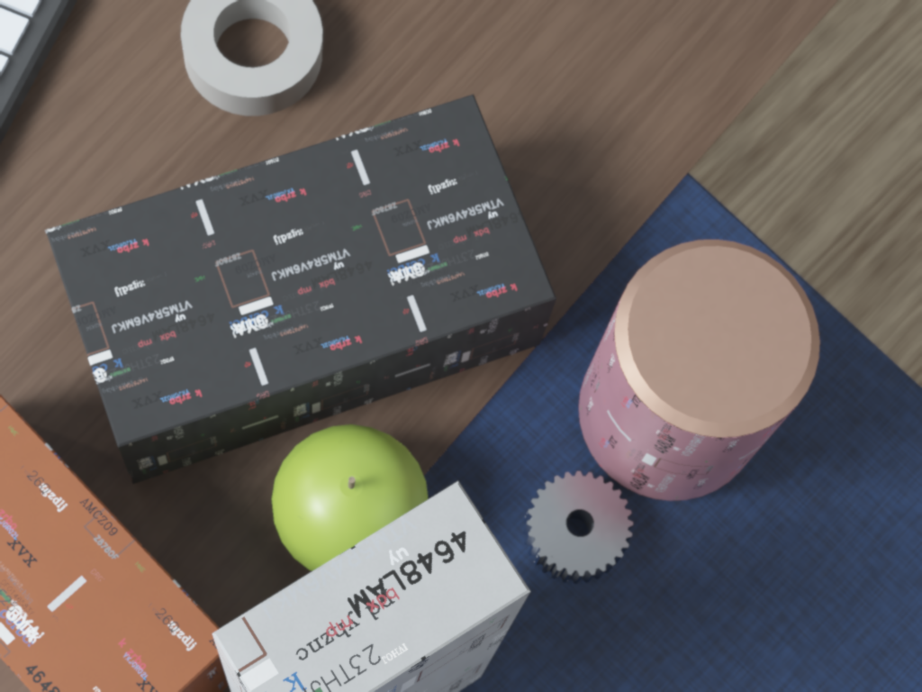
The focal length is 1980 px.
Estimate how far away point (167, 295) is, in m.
0.741
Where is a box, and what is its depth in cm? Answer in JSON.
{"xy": [302, 286], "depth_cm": 74.6}
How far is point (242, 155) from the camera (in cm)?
82.6
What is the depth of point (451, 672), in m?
0.674
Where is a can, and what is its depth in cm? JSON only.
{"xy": [697, 368], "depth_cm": 69.8}
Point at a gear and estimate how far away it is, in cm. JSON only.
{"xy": [586, 508], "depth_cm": 77.5}
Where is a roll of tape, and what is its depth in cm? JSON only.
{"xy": [252, 83], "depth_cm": 81.5}
